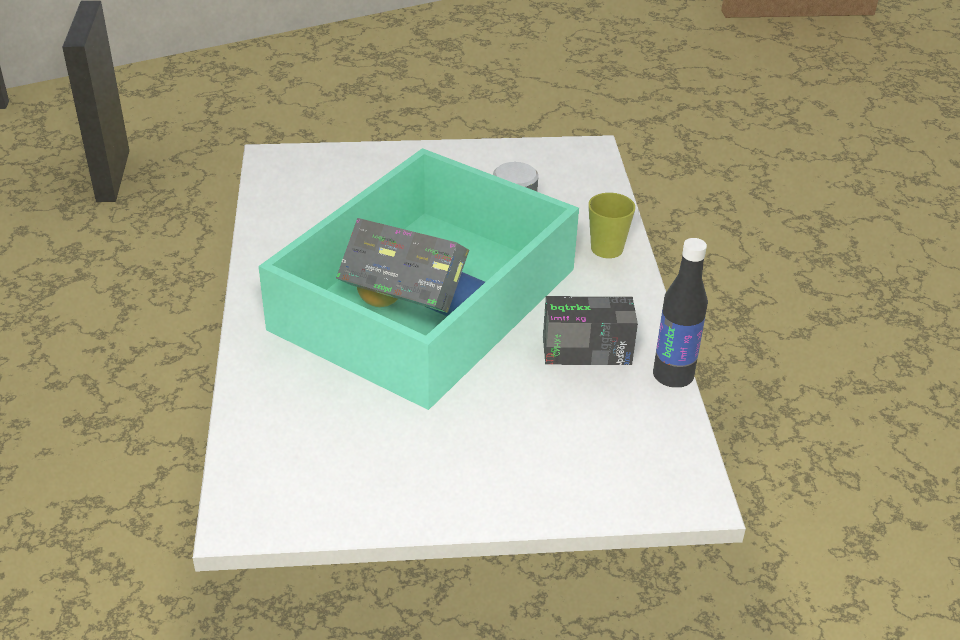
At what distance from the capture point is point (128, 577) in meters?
2.302

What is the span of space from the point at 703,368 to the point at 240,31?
2.122 meters

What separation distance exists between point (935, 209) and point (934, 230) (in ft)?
0.358

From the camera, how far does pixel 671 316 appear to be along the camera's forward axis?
163.5cm

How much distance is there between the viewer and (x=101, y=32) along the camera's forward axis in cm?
318.9

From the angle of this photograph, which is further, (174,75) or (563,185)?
(174,75)

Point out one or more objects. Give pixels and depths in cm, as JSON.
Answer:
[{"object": "bottle", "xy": [682, 320], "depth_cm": 162.9}]

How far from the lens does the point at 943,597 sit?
2310mm

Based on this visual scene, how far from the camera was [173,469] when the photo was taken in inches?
99.35

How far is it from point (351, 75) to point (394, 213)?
2061mm

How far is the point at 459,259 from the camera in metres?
1.689

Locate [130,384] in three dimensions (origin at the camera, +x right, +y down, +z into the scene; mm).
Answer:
(-799, 148, 2724)

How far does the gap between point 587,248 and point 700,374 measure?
0.930 metres

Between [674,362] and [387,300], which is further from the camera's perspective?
[387,300]

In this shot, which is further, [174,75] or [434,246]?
[174,75]

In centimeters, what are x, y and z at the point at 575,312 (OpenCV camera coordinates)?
(13.7, -1.1, 170.8)

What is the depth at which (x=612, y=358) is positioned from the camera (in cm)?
173.3

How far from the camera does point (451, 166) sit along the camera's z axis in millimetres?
1934
